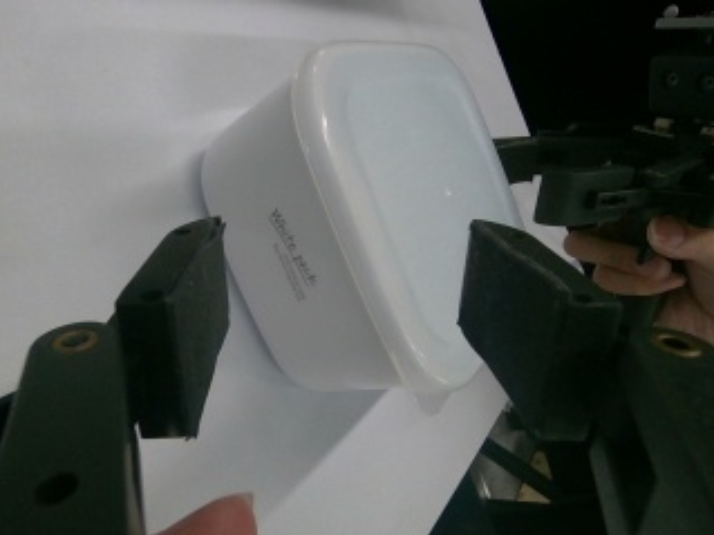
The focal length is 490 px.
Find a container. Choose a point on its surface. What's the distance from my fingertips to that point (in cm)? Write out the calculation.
Where the fingertips would meet: at (335, 247), depth ≈ 10.8 cm
Container: at (354, 173), depth ≈ 13.7 cm
Ahead = object depth - fingertip depth = 13.7 - 10.8 = 2.9 cm
Right of the fingertips ≈ 0.7 cm
Down from the fingertips ≈ -2.2 cm
Distance = √(ahead² + right² + down²) = √(2.9² + 0.7² + (-2.2)²) = 3.7 cm
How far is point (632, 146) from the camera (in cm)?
24.6
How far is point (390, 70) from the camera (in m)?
0.165
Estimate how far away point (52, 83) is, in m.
0.145
